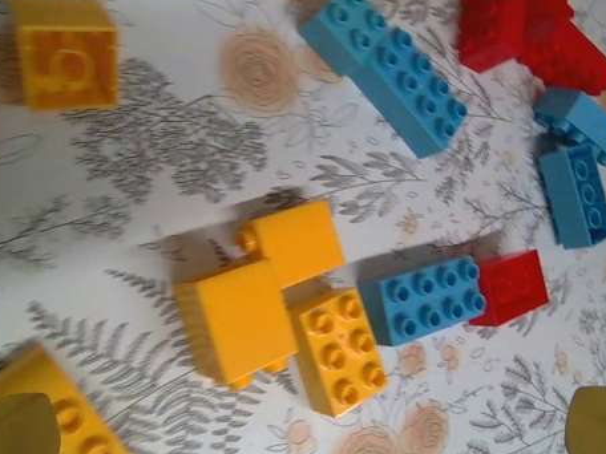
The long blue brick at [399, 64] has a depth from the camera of 257 millimetres.
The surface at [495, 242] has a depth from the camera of 311 millimetres.
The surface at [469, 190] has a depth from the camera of 305 millimetres.
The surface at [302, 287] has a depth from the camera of 240 millimetres.
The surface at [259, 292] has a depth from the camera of 194 millimetres.
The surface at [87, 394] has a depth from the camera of 189 millimetres.
